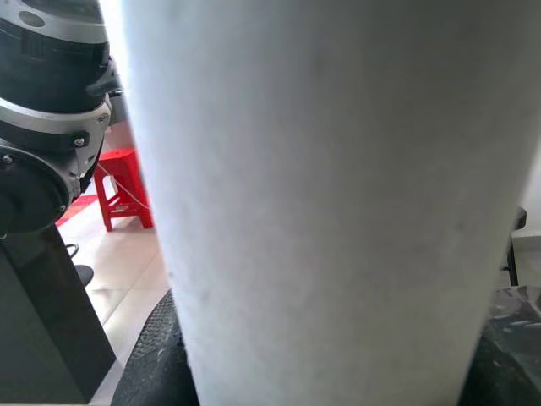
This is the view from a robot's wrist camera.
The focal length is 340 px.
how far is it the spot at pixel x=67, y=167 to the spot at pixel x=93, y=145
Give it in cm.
Just about 2.2 cm.
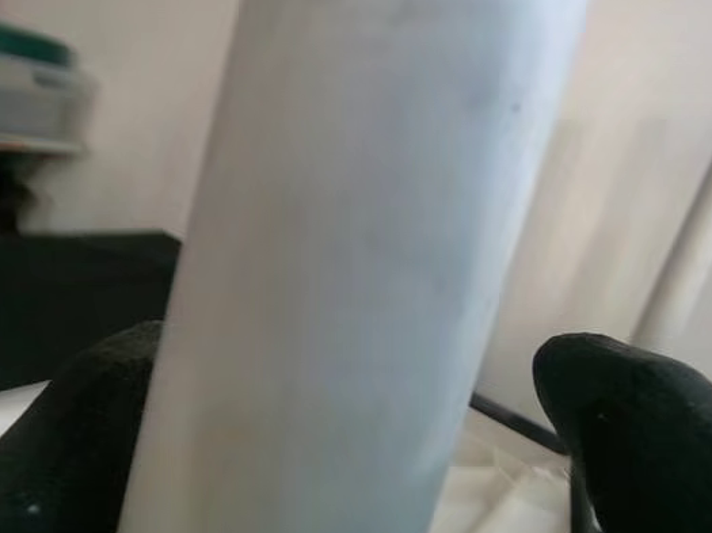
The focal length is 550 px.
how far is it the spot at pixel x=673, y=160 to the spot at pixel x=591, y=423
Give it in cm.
Just about 62.8 cm.
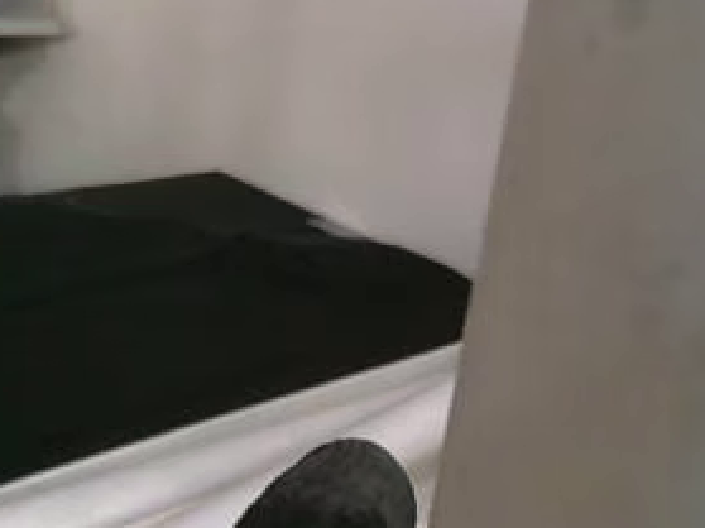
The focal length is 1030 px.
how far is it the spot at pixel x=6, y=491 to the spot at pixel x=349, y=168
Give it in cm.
Just about 51.6 cm.
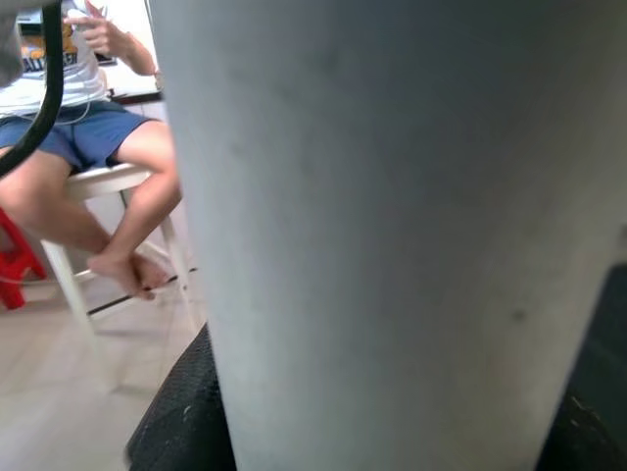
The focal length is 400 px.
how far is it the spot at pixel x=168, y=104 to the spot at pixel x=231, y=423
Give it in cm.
Just about 4.8 cm.
